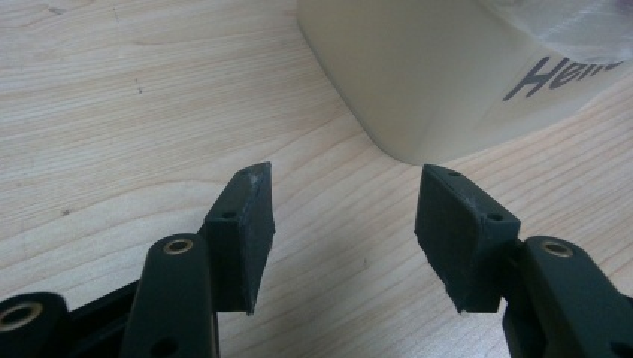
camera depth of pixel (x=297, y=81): 178 mm.
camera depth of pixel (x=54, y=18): 190 mm.
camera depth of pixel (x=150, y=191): 138 mm.
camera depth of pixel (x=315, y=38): 181 mm.
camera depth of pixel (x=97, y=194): 135 mm.
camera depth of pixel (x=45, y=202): 132 mm.
